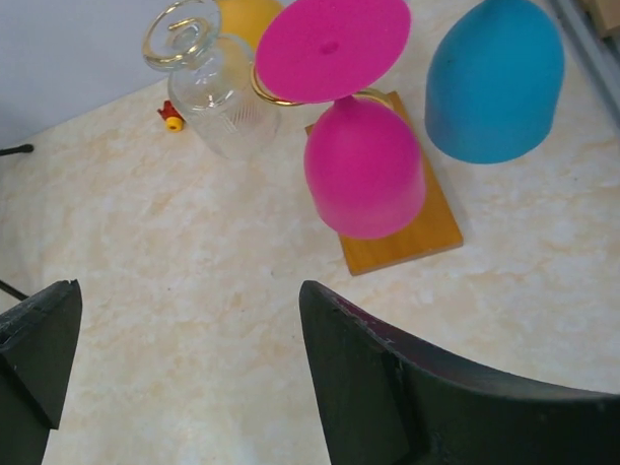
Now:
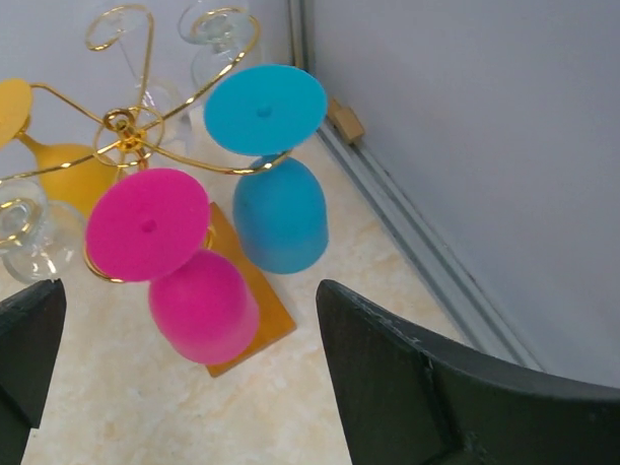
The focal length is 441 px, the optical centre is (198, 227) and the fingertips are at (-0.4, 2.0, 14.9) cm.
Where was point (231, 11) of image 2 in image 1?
out of view
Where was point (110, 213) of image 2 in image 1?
[288, 29]
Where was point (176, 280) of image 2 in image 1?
[340, 126]
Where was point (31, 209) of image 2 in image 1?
[203, 30]
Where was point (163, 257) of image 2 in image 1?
[337, 83]
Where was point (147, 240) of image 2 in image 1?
[324, 62]
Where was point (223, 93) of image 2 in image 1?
out of view
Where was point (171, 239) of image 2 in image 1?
[351, 64]
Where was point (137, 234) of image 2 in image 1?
[314, 54]
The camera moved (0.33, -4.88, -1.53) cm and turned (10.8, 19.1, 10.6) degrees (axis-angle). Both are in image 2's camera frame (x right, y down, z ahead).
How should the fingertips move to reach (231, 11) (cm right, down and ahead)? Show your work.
In image 1: out of view, so can't triangulate
Depth by eye ≈ 33.0 cm
Right of the camera = (x − centre x) × depth / focal length = (231 − 198) × 33.0 / 441 = 2.5 cm
Down from the camera = (y − centre y) × depth / focal length = (11 − 227) × 33.0 / 441 = -16.2 cm
Offset = (right, down, depth) − fingertips = (2.5, -16.2, 33.0) − (-0.4, 2.0, 14.9) = (2.9, -18.2, 18.1) cm
Between the fingers? no
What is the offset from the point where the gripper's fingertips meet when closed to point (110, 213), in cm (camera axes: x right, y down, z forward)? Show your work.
In image 1: (288, 29)
Lens distortion: small
Corrected for the turn = (288, 29) rotated by (-10.8, -19.1, -10.6) degrees = (111, 123)
Parallax in y = 123 − 213 = -90 px
Pixels from centre = 123 − 227 = -104 px
Depth = (focal length × move down − pixels from centre × move ahead) / parallax = (441 × (-4.88) − (-104) × (-1.53)) / (-90) = (-2152.08 − 159.12) / (-90) = -2311.2 / (-90) = 25.7 cm
Right of the camera = (x − centre x) × depth / focal length = (110 − 198) × 25.7 / 441 = -5.1 cm
Down from the camera = (y − centre y) × depth / focal length = (213 − 227) × 25.7 / 441 = -0.8 cm
Offset = (right, down, depth) − fingertips = (-5.1, -0.8, 25.7) − (-0.4, 2.0, 14.9) = (-4.7, -2.8, 10.8) cm
Between the fingers? no
